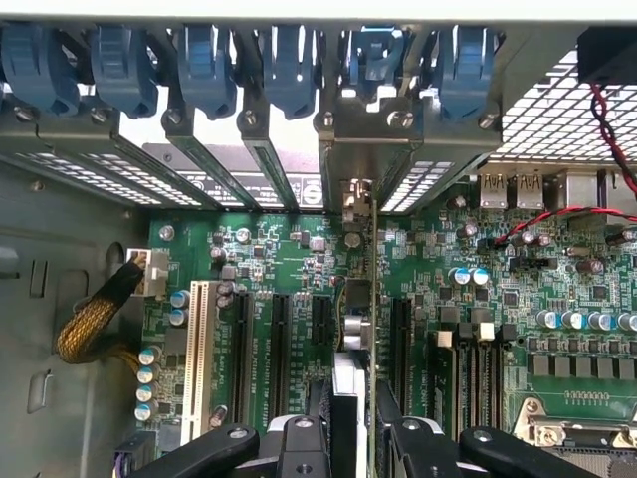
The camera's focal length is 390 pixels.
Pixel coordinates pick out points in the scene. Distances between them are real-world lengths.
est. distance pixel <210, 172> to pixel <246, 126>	0.041m
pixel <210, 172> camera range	0.139m
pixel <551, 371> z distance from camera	0.196m
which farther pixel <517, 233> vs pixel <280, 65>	Pixel <517, 233>
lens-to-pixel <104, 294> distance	0.147m
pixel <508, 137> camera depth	0.150m
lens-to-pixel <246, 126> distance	0.104m
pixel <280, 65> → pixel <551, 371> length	0.197m
